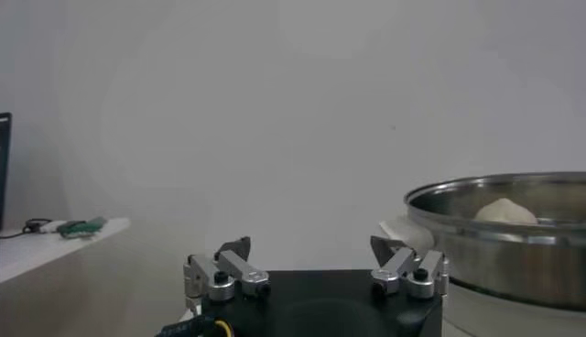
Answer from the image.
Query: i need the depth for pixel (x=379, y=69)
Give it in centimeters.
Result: 64.5 centimeters
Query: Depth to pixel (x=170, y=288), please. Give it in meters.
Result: 0.740 meters
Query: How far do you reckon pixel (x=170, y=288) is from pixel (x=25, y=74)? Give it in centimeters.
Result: 62.4 centimeters
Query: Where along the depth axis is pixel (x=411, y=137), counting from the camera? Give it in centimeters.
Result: 65.4 centimeters
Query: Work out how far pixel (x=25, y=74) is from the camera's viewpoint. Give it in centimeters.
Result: 71.9 centimeters
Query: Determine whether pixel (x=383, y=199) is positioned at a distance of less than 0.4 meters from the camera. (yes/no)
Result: No
